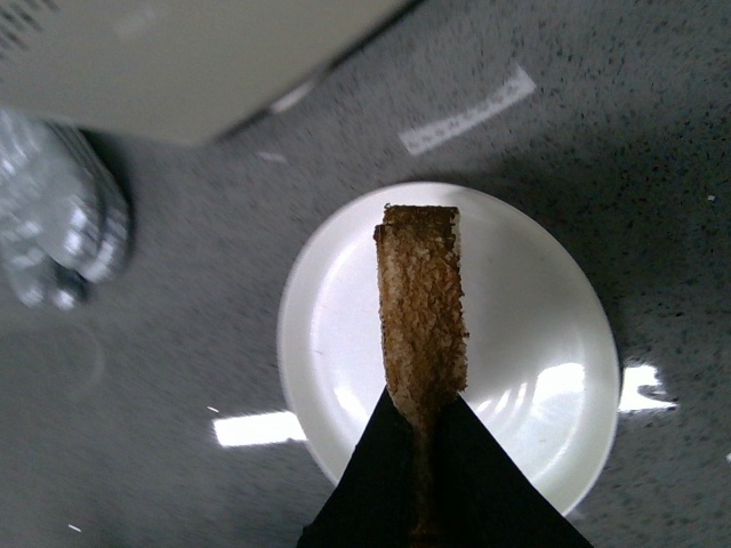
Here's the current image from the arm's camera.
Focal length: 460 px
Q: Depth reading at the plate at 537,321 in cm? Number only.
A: 21.3
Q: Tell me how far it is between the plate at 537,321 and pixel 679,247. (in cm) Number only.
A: 6.5
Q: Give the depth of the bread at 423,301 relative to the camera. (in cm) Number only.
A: 8.5
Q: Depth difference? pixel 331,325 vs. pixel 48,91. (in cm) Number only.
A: 6.7
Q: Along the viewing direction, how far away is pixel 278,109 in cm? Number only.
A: 29.9
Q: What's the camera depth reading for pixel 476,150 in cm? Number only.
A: 22.8
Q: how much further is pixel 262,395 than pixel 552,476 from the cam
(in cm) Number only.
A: 12.2
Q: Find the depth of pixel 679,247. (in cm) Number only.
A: 18.4
